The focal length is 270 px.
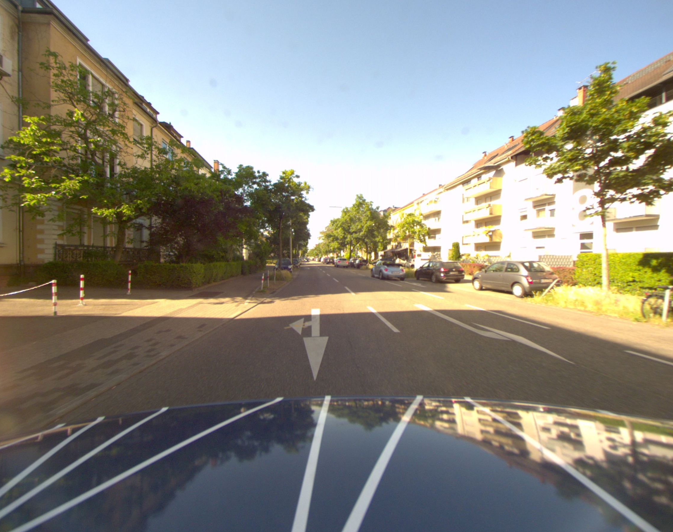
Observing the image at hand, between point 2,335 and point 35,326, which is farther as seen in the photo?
point 35,326

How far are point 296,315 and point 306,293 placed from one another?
4.79 m

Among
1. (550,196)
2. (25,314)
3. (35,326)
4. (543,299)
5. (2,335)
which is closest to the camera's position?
(2,335)

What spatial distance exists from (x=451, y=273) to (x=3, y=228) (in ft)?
71.5

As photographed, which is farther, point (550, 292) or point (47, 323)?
point (550, 292)

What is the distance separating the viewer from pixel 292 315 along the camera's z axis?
26.9 feet

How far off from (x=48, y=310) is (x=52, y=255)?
5854 millimetres

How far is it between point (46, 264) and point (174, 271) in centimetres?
579

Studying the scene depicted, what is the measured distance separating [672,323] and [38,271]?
21.3m

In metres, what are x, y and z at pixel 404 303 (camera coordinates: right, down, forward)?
(2.40, 1.33, 9.88)

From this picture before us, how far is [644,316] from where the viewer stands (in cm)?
720

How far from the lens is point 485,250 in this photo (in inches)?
1247

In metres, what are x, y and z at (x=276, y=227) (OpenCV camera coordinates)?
(-4.76, -3.04, 20.99)

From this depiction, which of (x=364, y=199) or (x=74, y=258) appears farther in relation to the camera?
(x=364, y=199)

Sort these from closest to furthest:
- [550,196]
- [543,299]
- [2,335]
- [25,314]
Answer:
[2,335]
[25,314]
[543,299]
[550,196]

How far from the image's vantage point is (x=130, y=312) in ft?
26.3

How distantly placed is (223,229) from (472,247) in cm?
3018

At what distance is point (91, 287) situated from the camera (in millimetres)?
11345

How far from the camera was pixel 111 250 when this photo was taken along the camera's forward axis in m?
15.3

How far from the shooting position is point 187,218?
12175mm

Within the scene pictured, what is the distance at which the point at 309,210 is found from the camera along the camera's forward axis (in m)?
18.9

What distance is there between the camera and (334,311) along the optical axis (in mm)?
8637

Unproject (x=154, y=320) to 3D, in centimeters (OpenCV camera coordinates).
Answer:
(-494, 147, 722)
